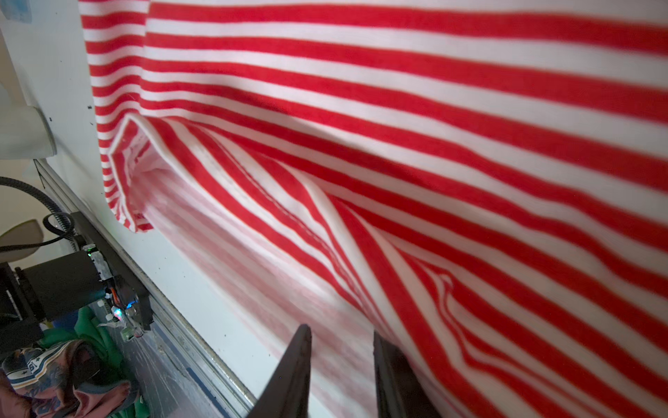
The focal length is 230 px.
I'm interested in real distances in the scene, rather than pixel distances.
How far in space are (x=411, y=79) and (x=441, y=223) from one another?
0.128ft

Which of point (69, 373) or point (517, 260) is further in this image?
point (69, 373)

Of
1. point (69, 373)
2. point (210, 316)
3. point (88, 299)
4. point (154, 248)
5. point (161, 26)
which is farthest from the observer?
point (69, 373)

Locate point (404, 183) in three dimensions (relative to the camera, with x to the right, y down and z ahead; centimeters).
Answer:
(2.0, -0.6, 7.2)

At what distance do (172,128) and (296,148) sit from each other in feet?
0.154

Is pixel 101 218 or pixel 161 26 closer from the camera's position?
pixel 161 26

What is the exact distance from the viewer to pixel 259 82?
85mm

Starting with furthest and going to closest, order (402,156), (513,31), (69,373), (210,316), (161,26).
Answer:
1. (69,373)
2. (210,316)
3. (161,26)
4. (402,156)
5. (513,31)

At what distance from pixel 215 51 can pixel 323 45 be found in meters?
0.048

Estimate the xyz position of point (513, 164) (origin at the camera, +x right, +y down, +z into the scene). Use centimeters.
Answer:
(4.1, -0.9, 5.5)

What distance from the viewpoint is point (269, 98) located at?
0.085 m

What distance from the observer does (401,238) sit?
0.079 metres

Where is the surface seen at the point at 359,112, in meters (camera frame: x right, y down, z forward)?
(0.006, -0.026, 0.070)

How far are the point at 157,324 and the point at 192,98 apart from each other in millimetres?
299

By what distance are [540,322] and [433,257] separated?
0.099 ft

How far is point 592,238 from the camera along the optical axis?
5.3 centimetres

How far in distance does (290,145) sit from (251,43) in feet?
0.112

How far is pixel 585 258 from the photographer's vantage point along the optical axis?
55 millimetres

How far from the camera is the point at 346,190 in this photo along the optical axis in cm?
8.3

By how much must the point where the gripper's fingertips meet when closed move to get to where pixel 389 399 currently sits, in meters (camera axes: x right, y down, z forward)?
(0.013, -0.003, -0.034)

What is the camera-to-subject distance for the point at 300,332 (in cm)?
8.6

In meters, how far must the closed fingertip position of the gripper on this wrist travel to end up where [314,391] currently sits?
0.054

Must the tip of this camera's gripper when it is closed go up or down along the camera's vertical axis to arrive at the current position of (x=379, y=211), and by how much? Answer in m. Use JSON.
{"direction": "up", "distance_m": 0.048}

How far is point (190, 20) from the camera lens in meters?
0.087

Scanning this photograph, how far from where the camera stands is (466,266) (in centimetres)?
7.0

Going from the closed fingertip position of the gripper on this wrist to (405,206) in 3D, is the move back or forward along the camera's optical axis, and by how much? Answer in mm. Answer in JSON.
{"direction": "back", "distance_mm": 20}

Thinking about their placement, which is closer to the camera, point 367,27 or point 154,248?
point 367,27
